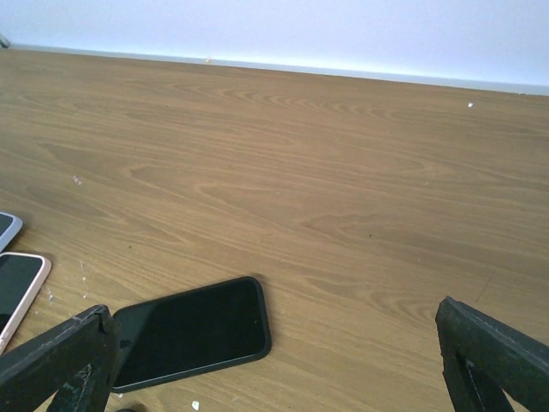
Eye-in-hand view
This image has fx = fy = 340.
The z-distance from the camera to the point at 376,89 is forty-five centimetres.
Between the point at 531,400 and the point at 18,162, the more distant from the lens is the point at 18,162.
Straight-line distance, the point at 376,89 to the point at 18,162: fifty-three centimetres.
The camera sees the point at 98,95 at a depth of fifty-six centimetres.
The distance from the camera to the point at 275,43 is fifty-one centimetres.
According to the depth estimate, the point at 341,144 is forty centimetres from the camera.
